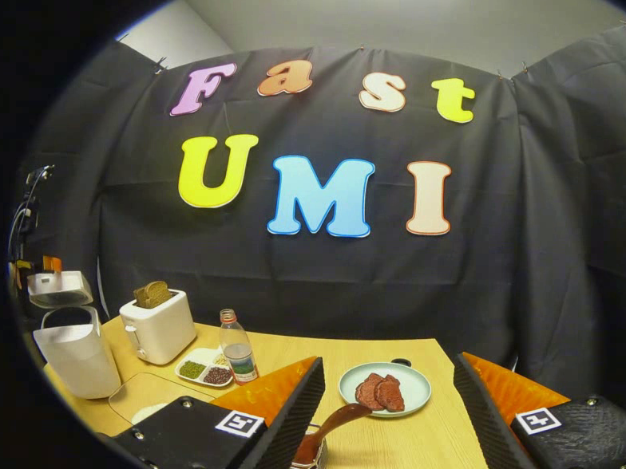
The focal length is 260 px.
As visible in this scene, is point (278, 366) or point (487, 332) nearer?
point (278, 366)

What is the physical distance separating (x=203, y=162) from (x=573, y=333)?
4.825 feet

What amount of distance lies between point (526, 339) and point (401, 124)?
39.67 inches

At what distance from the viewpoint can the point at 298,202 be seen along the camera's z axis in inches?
35.82

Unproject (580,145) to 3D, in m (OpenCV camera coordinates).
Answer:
(0.828, -0.379, 0.439)

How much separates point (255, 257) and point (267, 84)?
0.823 m

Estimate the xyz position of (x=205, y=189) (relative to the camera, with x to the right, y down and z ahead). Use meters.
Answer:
(-0.429, -0.198, 0.927)

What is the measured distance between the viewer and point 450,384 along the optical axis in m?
0.424

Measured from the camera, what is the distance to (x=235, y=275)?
3.034 feet

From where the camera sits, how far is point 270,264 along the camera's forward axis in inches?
36.11

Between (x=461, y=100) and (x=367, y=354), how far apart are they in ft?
3.948

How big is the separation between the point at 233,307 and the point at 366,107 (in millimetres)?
1018

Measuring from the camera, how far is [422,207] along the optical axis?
85.9 centimetres

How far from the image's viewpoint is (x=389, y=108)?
89.4 centimetres

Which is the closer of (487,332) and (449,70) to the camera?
(487,332)

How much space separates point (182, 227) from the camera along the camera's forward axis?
931mm

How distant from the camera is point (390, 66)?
90.1cm

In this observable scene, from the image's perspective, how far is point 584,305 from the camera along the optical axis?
0.395 meters

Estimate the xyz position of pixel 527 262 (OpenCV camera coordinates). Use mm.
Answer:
(681, 93, 607)

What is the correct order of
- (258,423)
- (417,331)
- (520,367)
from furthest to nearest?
(417,331), (520,367), (258,423)

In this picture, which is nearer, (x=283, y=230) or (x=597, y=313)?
(x=597, y=313)

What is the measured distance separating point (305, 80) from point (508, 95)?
37.60 inches

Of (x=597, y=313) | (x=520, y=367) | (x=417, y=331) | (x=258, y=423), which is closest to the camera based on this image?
(x=258, y=423)
